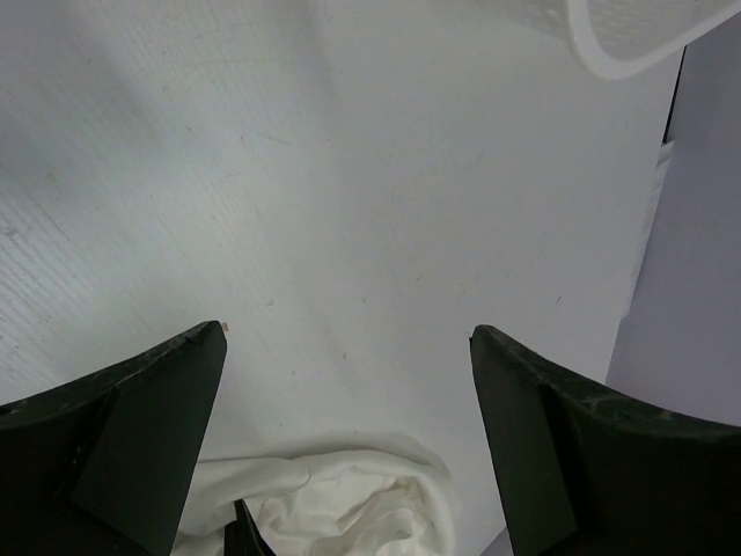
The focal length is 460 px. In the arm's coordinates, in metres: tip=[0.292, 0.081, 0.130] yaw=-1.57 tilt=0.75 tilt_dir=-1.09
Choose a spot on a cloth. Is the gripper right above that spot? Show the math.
Cloth: at (359, 503)
Spot straight below the gripper: (207, 221)
Error right in the image ≈ 0.074 m
Error up in the image ≈ -0.288 m
Image right, in the arm's axes = (cos(yaw), sin(yaw)) = (cos(-1.57), sin(-1.57)) = (0.001, -1.000)
Image up, in the arm's axes = (-sin(yaw), cos(yaw)) = (1.000, 0.001)
Move = error right × image right + error up × image up = 0.074 × (0.001, -1.000) + (-0.288) × (1.000, 0.001) = (-0.288, -0.074) m
Target = tip + move = (0.292, 0.081) + (-0.288, -0.074) = (0.004, 0.007) m
Length of the move = √((-0.288)² + (-0.074)²) = 0.297 m
Lined up (within 0.02 m)? 0.297 ≥ 0.02, so no
